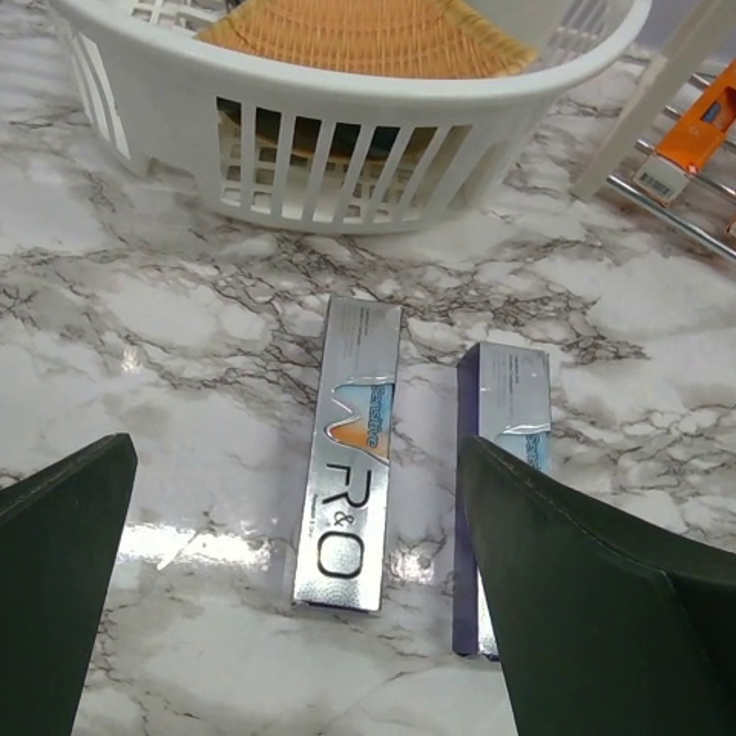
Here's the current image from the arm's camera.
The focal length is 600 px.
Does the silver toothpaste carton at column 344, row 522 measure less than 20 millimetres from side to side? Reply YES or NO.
NO

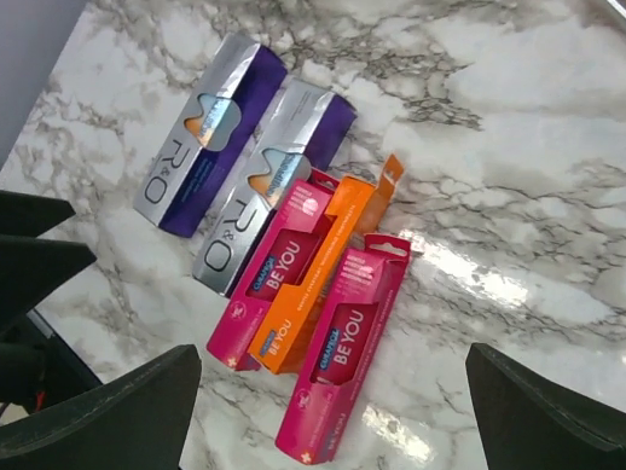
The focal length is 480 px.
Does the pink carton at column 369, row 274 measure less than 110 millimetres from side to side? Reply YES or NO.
YES

